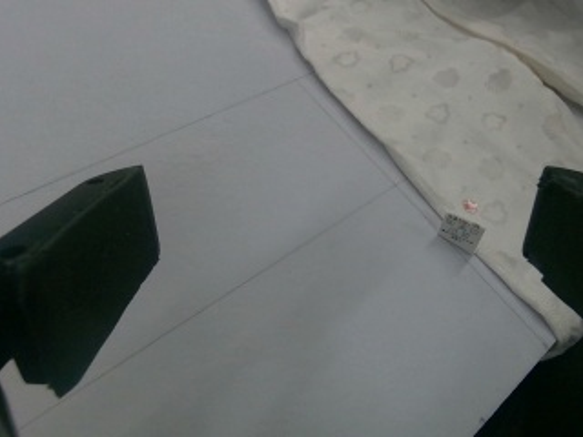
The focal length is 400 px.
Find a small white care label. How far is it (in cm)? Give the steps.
Pixel: (461, 232)
Edge pixels: (443, 222), (478, 241)
Size in the image = √((478 − 443)² + (241 − 222)²) = 40 px
Physical size ≈ 1.9 cm
Distance = focal length × physical size / size in the image = 400 × 1.9 / 40 = 19.0 cm
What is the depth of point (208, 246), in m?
0.182
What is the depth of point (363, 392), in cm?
16.1
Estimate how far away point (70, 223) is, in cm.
6.4
